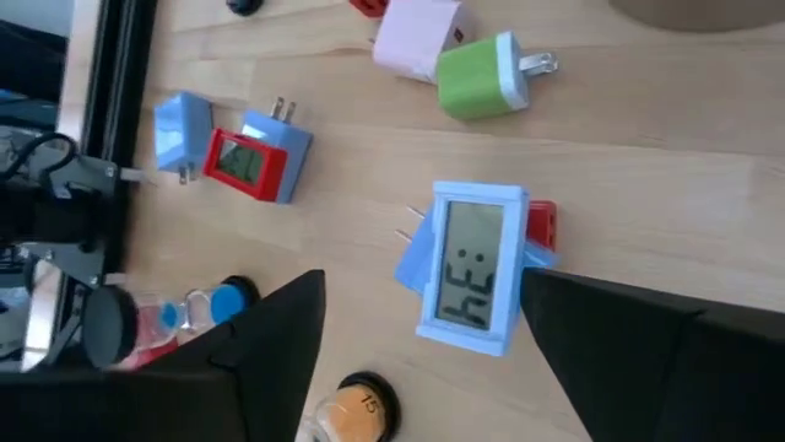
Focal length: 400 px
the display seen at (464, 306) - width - 2.0 cm
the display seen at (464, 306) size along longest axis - 4.6 cm
